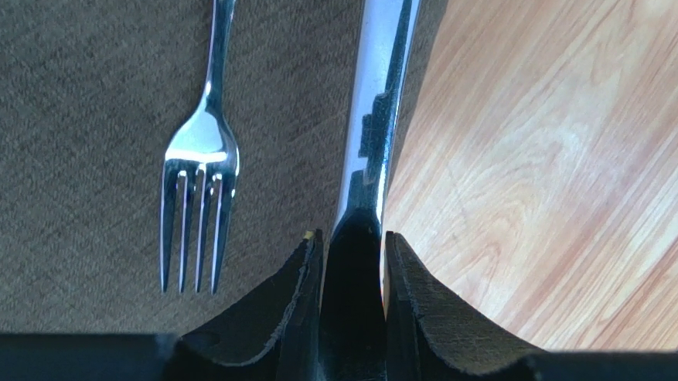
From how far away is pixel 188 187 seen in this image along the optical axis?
16.6cm

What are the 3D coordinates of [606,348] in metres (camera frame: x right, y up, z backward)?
(0.145, -0.086, -0.267)

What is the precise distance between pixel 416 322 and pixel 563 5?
0.496ft

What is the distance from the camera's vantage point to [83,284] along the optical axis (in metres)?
0.170

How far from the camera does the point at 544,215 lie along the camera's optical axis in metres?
0.218

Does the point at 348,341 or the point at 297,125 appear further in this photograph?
the point at 297,125

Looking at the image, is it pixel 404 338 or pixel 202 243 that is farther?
pixel 202 243

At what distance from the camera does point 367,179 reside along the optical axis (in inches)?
5.11

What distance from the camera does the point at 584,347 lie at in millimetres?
261

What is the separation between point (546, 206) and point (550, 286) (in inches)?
1.76

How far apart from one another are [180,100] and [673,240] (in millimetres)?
245

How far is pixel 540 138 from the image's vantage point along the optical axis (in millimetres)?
201

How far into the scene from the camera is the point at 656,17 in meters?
0.193

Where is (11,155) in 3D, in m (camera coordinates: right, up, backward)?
(-0.096, 0.010, -0.149)

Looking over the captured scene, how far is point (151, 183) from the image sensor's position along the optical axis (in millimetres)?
163

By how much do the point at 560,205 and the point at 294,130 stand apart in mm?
127

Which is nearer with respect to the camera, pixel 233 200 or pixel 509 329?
pixel 233 200

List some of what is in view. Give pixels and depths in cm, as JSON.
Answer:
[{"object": "large olive-brown woven napkin", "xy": [30, 71], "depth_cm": 14.1}, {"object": "slim silver metal table knife", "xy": [381, 95], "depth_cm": 12.6}, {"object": "silver metal fork", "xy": [201, 147], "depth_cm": 16.2}]
